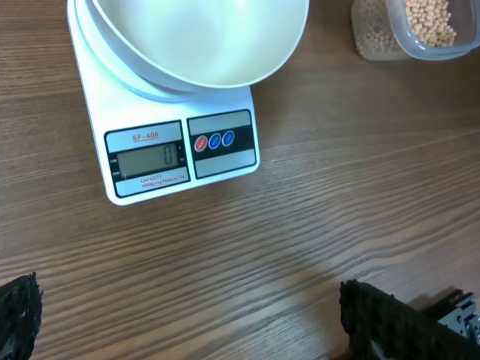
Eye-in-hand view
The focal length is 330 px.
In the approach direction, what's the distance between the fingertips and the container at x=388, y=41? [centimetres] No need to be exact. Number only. 32
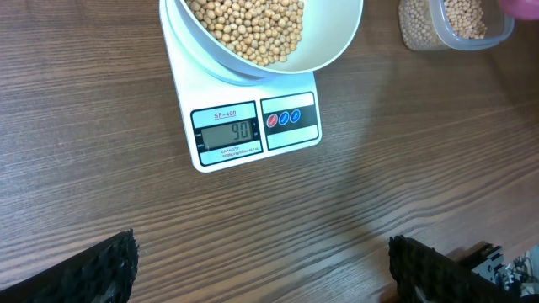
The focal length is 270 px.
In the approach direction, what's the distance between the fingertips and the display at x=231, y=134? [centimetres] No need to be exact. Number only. 18
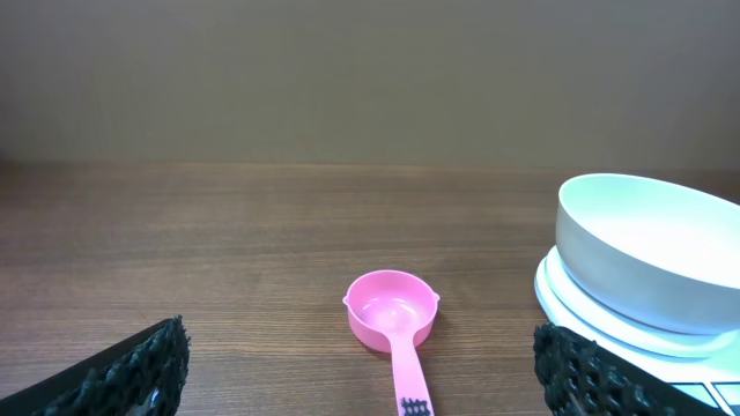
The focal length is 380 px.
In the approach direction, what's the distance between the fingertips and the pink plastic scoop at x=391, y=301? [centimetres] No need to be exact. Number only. 20
